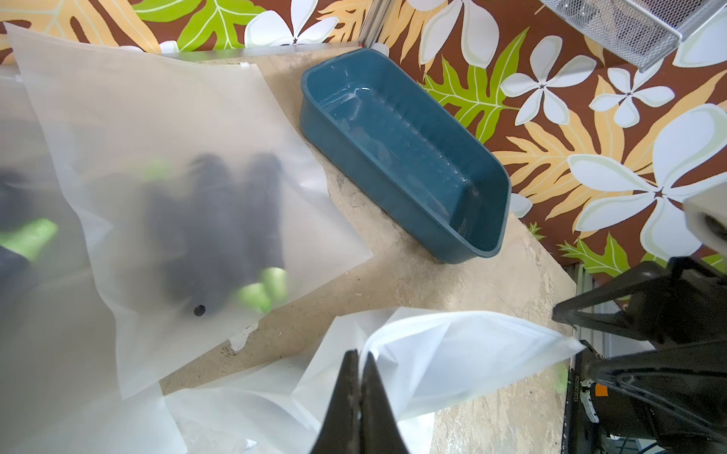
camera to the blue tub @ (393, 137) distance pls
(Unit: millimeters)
About 484 millimeters.
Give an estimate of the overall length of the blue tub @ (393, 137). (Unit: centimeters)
34.9 centimeters, roughly.
